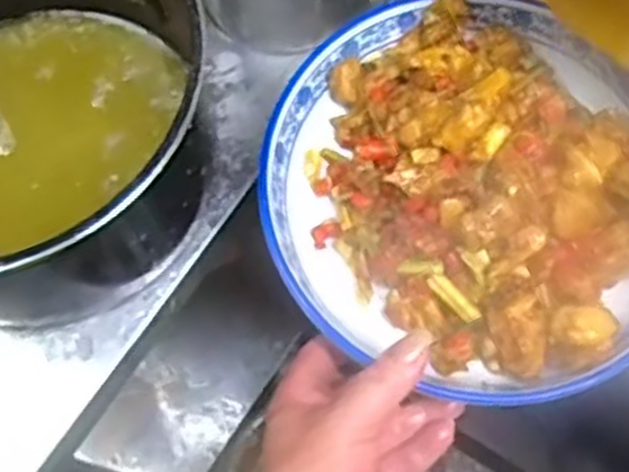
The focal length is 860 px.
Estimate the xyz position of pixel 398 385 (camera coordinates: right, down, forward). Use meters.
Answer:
(0.043, 0.074, 0.440)

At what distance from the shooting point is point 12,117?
563 mm

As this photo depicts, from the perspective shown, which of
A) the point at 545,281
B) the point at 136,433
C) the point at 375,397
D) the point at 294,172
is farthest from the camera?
the point at 136,433

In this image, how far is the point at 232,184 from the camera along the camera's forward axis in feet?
1.86

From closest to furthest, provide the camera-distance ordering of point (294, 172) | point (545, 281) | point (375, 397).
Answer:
point (375, 397) → point (545, 281) → point (294, 172)

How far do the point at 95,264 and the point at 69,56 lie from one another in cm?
13.8

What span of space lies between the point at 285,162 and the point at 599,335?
0.663 feet

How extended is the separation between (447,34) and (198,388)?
2.350ft

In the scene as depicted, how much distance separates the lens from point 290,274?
0.47 metres

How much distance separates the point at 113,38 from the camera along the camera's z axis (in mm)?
578

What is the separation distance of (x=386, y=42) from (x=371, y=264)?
14.4 cm

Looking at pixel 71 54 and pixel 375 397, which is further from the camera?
pixel 71 54

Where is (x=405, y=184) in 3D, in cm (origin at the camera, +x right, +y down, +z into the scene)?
(5.1, -2.9, 47.3)

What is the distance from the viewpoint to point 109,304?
54.9 centimetres

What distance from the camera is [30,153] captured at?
1.825 feet

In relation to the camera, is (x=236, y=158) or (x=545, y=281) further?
(x=236, y=158)

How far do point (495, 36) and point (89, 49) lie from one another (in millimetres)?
268

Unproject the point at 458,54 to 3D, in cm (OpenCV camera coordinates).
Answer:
(9.1, -11.5, 53.6)

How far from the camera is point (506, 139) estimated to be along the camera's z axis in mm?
472

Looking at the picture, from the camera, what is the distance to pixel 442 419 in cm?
49.3

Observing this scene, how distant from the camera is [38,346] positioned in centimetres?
54.5

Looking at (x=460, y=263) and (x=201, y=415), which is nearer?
(x=460, y=263)

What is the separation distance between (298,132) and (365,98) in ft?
0.15
